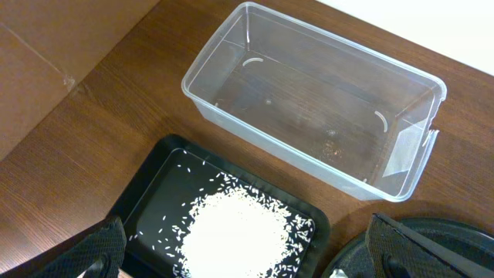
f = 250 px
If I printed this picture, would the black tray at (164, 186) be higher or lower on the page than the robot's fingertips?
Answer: higher
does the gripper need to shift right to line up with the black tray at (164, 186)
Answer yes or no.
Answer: no
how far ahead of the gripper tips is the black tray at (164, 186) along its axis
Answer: roughly 9.6 in
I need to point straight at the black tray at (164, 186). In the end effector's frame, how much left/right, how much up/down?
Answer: left by 5.1 in, down by 6.4 in
